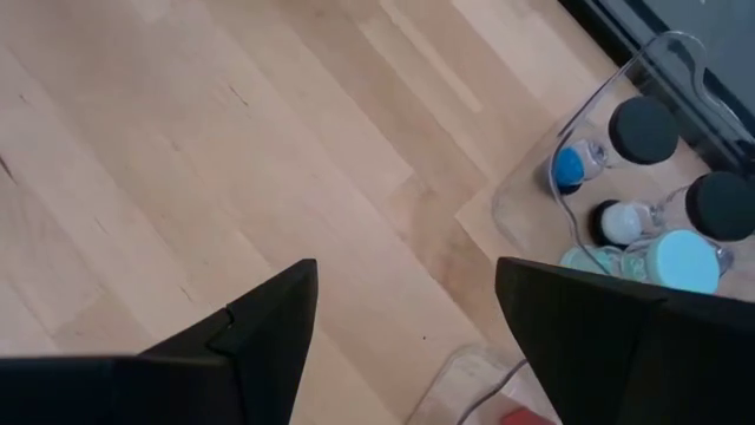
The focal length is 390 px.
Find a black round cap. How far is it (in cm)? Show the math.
Location: (643, 130)
Endpoints: (632, 98), (654, 163)
Span in pixels = sqrt((654 - 632)^2 + (163 - 98)^2) = 69 px
Physical span: about 4.6 cm
Distance from the camera = focal length * physical span / span in pixels = 390 * 4.6 / 69 = 26.0 cm
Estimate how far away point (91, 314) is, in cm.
27.0
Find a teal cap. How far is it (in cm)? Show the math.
Location: (682, 261)
Endpoints: (648, 254), (718, 265)
Span in pixels = sqrt((718 - 648)^2 + (265 - 254)^2) = 71 px
Physical span: about 4.4 cm
Distance from the camera = focal length * physical span / span in pixels = 390 * 4.4 / 71 = 24.2 cm
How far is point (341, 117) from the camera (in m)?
0.327
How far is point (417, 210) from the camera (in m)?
0.323
